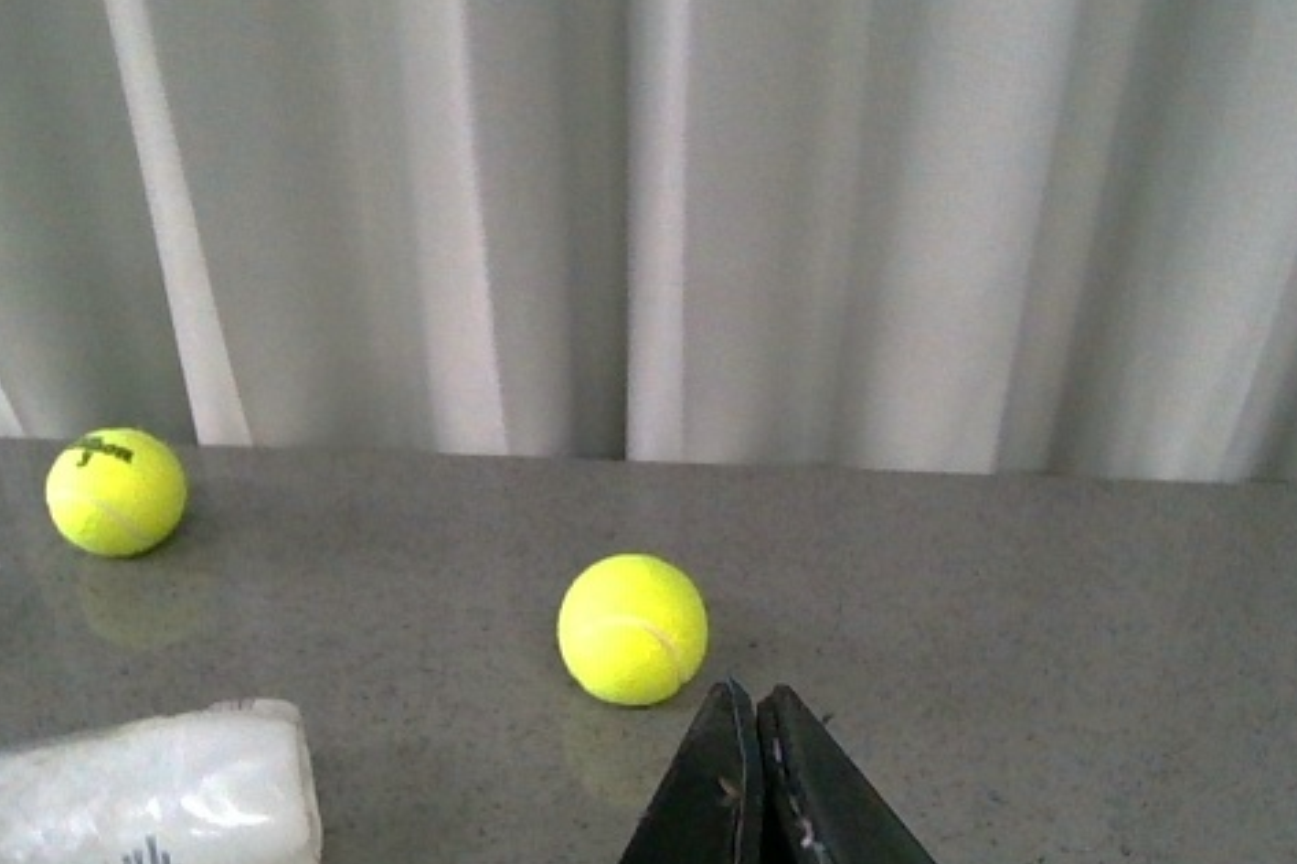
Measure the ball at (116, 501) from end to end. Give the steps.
Physical span ≈ 6.8 cm
Endpoints: (116, 429), (116, 555)
Span in pixels = 555 - 429 = 126 px
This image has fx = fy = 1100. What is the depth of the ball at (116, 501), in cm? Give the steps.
Depth = focal length × physical span / span in pixels = 1100 × 6.8 / 126 = 59.4 cm
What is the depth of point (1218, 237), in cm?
62.4
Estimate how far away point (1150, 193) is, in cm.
63.6
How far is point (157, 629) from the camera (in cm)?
55.3
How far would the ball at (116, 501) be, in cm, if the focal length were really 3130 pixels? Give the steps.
Depth = focal length × physical span / span in pixels = 3130 × 6.8 / 126 = 168.9 cm
